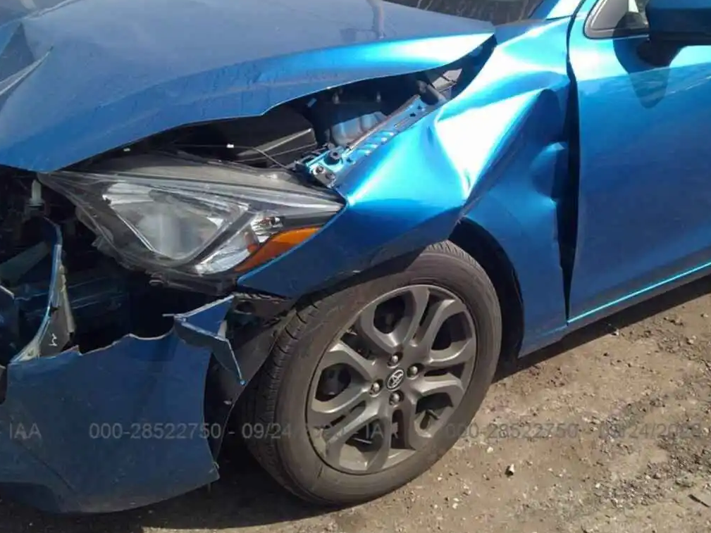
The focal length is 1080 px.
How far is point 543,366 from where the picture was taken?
12.0 ft

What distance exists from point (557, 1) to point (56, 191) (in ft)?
4.76

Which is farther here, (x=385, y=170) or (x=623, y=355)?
(x=623, y=355)

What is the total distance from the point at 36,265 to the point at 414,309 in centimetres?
93

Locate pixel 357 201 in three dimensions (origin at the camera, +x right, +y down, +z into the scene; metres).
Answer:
(0.01, -0.15, 2.48)

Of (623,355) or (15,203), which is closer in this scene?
(15,203)

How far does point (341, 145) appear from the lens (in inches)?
103

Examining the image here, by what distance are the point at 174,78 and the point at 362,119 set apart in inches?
18.3

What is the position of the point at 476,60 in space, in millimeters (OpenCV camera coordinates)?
(319, -543, 2810)

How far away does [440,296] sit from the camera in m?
2.87

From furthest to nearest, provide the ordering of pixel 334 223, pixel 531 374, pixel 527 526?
pixel 531 374
pixel 527 526
pixel 334 223

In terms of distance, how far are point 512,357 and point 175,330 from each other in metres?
1.19

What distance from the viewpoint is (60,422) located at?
246 centimetres

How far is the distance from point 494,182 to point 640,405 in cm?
110

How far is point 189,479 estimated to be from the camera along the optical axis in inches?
104

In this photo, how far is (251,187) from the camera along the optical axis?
2464 mm

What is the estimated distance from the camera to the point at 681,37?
2967mm

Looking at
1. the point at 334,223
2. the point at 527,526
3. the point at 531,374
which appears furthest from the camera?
the point at 531,374

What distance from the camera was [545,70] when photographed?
2.88 metres

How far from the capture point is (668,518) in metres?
3.01

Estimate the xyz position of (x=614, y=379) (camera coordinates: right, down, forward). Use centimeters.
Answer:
(86, 38, 361)

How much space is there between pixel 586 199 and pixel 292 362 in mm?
994

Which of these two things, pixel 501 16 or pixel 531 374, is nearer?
pixel 501 16
